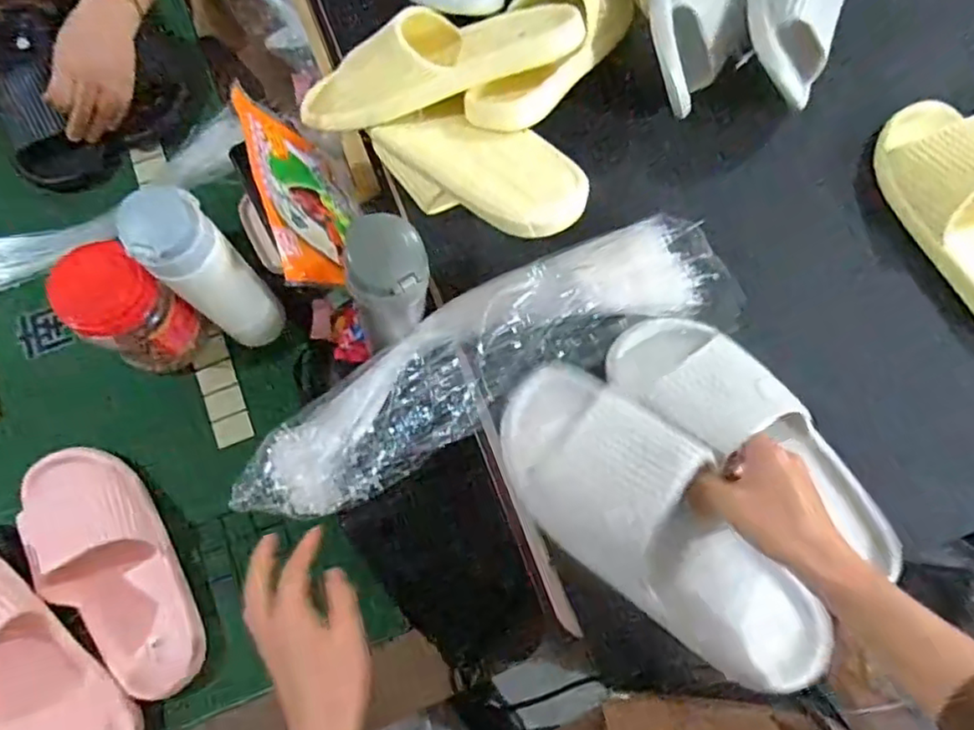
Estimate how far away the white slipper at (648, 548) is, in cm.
47.4
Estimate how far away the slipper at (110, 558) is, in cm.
61.1
